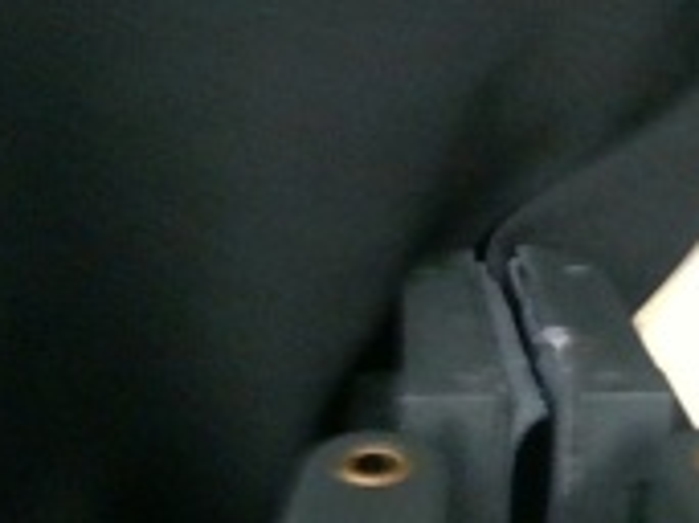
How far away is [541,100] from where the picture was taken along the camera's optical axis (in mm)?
108

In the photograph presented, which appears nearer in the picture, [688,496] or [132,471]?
[688,496]

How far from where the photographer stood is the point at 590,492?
0.07 m

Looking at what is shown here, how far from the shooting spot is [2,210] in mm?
95

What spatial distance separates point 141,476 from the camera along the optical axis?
10.2cm

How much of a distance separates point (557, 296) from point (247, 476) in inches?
1.59

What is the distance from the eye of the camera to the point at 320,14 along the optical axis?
100 millimetres

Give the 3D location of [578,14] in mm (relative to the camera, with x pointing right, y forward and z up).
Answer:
(29, 109, 31)

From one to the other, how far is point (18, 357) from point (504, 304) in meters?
0.05

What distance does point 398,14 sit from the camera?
0.333ft

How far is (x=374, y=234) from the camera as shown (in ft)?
0.33

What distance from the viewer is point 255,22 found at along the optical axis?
9.9 cm

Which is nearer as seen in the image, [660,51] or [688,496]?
[688,496]

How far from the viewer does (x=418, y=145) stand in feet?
0.33

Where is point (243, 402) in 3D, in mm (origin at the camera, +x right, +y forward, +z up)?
(-12, 100, -16)

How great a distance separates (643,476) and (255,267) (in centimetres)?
4.8

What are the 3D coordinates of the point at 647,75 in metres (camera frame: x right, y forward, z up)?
(0.039, 0.113, 0.024)

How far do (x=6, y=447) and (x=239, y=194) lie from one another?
37mm

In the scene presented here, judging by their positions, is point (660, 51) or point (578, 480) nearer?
point (578, 480)

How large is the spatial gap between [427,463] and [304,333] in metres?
0.03

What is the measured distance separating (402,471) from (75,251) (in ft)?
0.16
